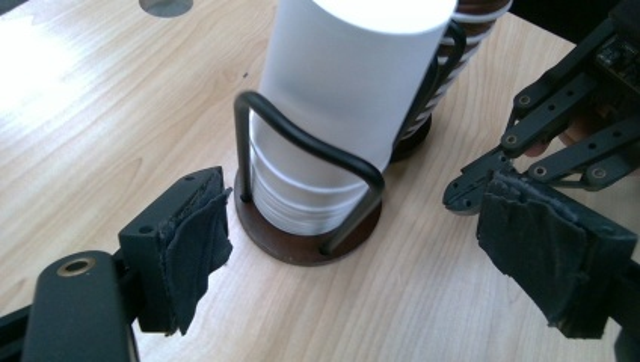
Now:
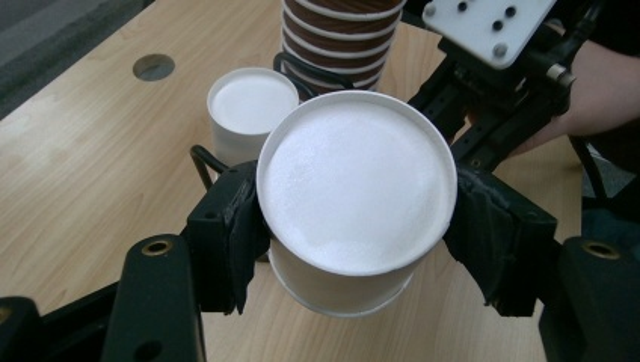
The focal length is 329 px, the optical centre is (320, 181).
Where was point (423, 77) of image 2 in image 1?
[490, 57]
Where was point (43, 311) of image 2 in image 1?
out of view
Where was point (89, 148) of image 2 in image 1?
[75, 91]
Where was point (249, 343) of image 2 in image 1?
out of view
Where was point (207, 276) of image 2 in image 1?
on the gripper
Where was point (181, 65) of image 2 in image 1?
[202, 3]
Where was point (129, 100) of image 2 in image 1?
[132, 36]
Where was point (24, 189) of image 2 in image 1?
out of view
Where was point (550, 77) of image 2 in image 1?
out of view
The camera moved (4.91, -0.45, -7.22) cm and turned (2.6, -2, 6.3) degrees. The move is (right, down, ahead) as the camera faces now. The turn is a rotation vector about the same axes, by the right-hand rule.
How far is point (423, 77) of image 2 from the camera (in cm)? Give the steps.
Match in image 1: (490, 57)
Lens distortion: small
With the camera's turn undone = (490, 57) rotated by (-2.6, 2, -6.3) degrees = (488, 53)
Parallax in x = 488 - 423 = 65 px
Pixels from centre = 488 - 320 = 168 px
Depth = (focal length * move right - pixels from centre * move ahead) / parallax = (329 * 4.91 - 168 * (-7.22)) / 65 = (1615.39 - (-1212.96)) / 65 = 2828.35 / 65 = 43.5 cm
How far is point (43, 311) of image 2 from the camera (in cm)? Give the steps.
Match in image 1: out of view, so can't triangulate
Estimated depth: about 25.7 cm
